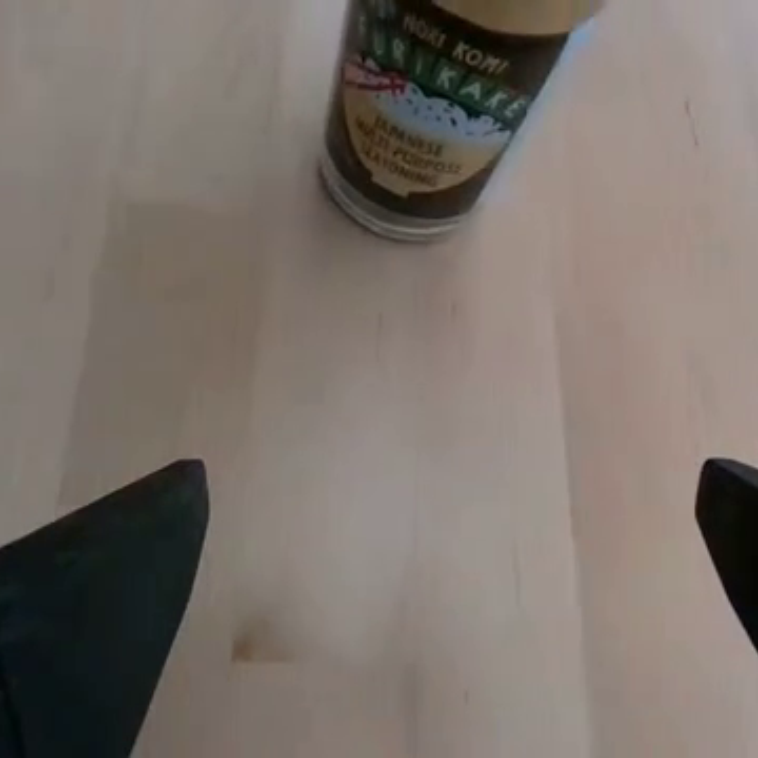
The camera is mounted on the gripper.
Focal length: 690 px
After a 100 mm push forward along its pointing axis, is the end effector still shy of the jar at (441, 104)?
no
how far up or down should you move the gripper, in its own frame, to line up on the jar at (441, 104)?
61 mm up
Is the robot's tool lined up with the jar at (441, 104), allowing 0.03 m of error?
no
